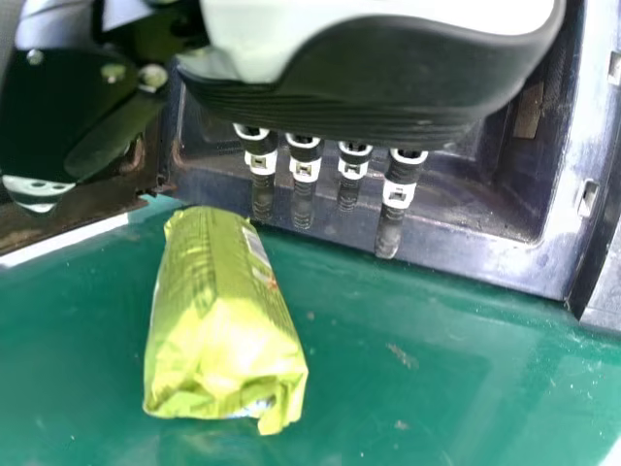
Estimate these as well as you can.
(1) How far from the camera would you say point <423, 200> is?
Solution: around 301 mm
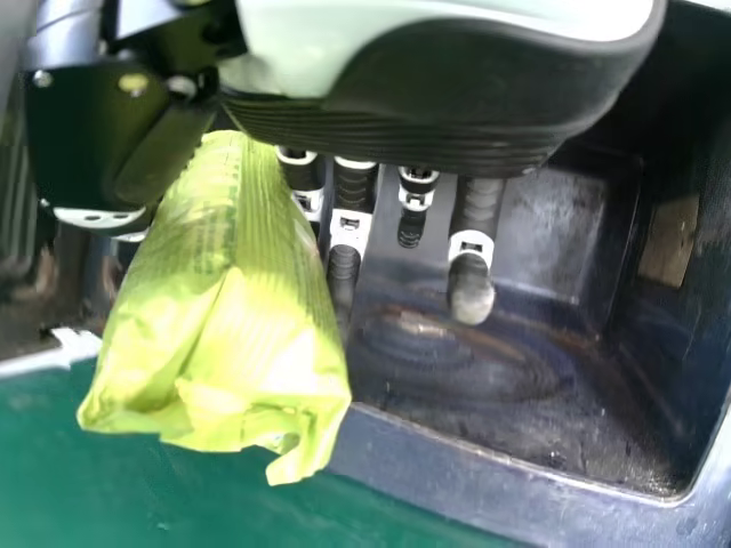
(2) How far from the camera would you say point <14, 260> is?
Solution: around 166 mm
